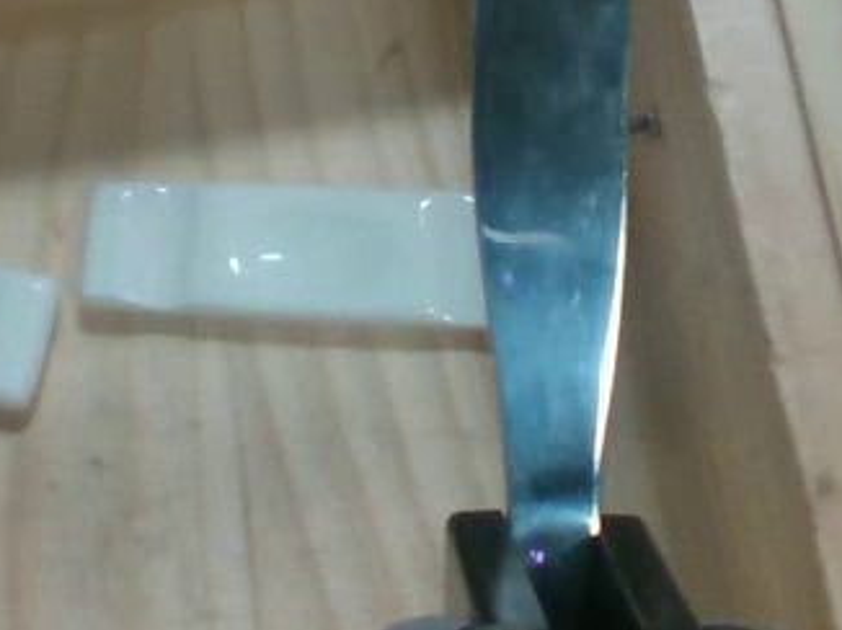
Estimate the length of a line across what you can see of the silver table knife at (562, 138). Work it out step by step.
Actual size ≈ 1.8 cm
Edges: (473, 138), (630, 139)
Size in the image = sqrt((630 - 473)^2 + (139 - 138)^2) = 157 px
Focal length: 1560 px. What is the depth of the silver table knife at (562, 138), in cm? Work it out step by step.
Distance = focal length * actual size / size in the image = 1560 * 1.8 / 157 = 17.9 cm
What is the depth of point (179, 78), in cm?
39.4
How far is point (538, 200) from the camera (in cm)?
18.2
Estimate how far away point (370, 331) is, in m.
0.368
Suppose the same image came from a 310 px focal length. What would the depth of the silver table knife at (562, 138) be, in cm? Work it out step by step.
Distance = focal length * actual size / size in the image = 310 * 1.8 / 157 = 3.6 cm
